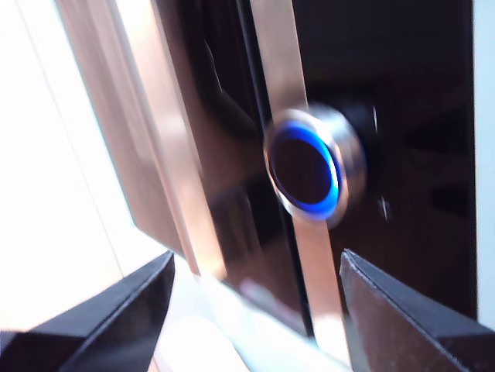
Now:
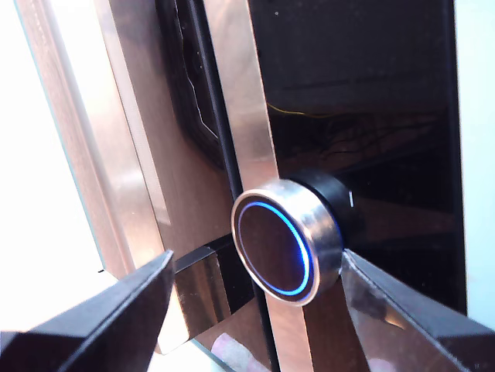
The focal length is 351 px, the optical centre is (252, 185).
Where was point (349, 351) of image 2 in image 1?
hidden
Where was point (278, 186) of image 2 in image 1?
[310, 113]
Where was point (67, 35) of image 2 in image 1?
out of view
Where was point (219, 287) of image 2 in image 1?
[249, 220]
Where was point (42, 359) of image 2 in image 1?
on the gripper
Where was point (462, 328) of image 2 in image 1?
on the gripper
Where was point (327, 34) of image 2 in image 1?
out of view
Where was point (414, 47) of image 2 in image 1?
out of view
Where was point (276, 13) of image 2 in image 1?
out of view
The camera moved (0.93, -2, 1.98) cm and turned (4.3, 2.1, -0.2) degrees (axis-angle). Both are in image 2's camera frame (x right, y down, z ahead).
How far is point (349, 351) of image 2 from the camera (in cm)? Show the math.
Match in image 1: hidden, so can't triangulate
Depth ≈ 15.0 cm
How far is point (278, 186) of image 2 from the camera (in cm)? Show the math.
Match in image 1: (310, 113)
Lens distortion: small
Corrected for the turn = (310, 113) rotated by (-4.3, -2.1, 0.2) degrees = (296, 141)
Disparity in y = 141 − 186 = -45 px
Pixels from centre = 141 − 185 = -44 px
Depth = (focal length × move down − pixels from centre × move ahead) / disparity = (351 × (-2) − (-44) × 1.98) / (-45) = (-702 − (-87.12)) / (-45) = -614.88 / (-45) = 13.7 cm
